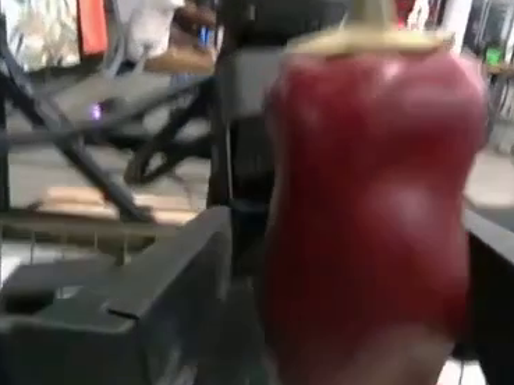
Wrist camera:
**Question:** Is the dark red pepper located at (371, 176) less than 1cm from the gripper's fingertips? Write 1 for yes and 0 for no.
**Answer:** 0

